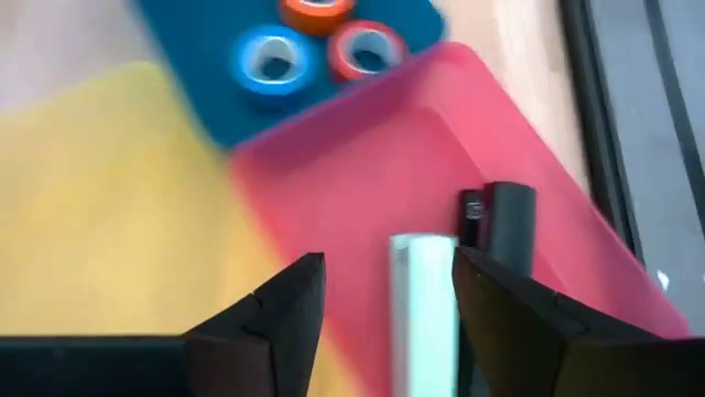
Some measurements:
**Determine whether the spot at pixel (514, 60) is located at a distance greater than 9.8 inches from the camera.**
yes

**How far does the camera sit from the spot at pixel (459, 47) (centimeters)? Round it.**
25 centimeters

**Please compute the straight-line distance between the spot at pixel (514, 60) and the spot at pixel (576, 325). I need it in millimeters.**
325 millimeters

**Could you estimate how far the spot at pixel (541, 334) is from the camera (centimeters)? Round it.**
6 centimeters

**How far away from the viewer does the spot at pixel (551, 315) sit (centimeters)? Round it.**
6 centimeters

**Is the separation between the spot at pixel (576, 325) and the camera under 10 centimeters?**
yes

